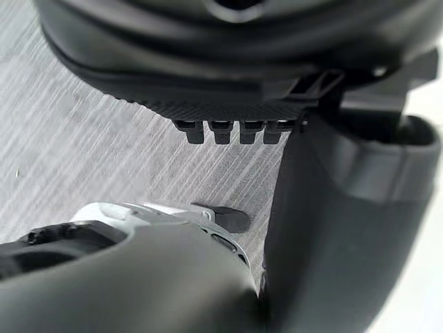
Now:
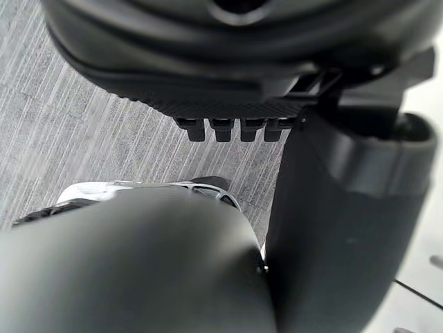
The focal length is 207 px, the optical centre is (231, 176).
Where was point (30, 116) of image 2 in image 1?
[78, 116]
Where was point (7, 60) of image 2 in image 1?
hidden
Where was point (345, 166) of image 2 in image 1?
on the gripper
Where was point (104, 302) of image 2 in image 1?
out of view
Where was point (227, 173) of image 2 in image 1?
[252, 207]
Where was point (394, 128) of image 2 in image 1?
on the gripper
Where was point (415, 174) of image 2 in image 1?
on the gripper
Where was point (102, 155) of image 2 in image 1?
[137, 166]
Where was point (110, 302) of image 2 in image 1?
out of view
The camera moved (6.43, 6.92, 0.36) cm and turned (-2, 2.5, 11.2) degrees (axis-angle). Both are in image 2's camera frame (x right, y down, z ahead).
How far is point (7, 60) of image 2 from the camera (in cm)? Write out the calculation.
Match in image 1: hidden, so can't triangulate
Depth ≈ 57.1 cm
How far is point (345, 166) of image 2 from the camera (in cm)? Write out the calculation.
Match in image 1: it moves with the camera, so can't triangulate
Depth ≈ 4.2 cm
